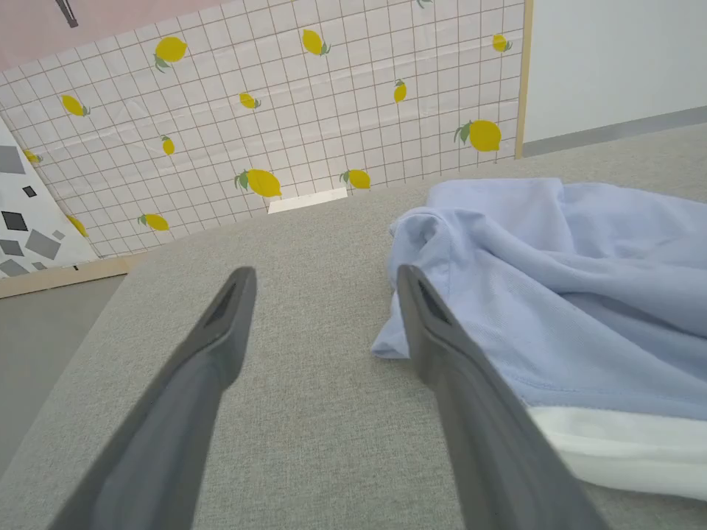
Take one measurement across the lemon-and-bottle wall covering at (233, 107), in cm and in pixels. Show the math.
Actual size: about 123.0 cm
Endpoints: (26, 149), (521, 51)
Size in pixels = sqrt((521 - 26)^2 + (149 - 51)^2) = 505 px
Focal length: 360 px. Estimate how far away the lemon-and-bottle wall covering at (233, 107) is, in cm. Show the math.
Depth = focal length * actual size / size in pixels = 360 * 123.0 / 505 = 87.7 cm
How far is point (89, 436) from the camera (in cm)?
26.2
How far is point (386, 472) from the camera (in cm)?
19.2
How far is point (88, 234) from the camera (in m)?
1.051
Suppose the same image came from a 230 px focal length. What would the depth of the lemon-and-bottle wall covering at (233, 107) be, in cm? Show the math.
Depth = focal length * actual size / size in pixels = 230 * 123.0 / 505 = 56.0 cm
